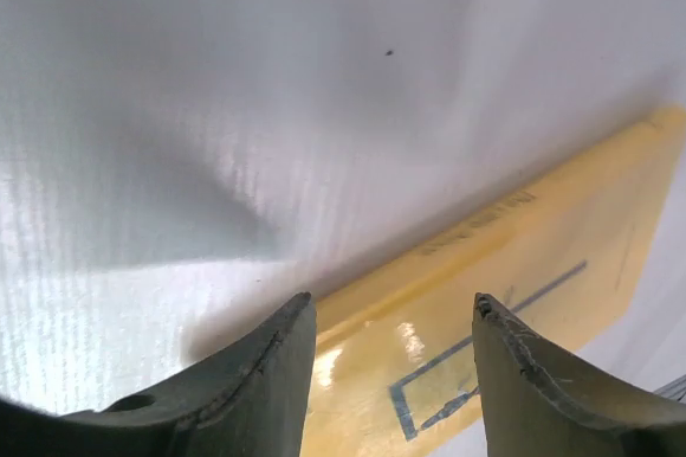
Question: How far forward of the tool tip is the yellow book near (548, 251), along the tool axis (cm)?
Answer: 4.9 cm

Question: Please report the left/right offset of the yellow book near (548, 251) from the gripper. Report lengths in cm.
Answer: right: 6.4 cm

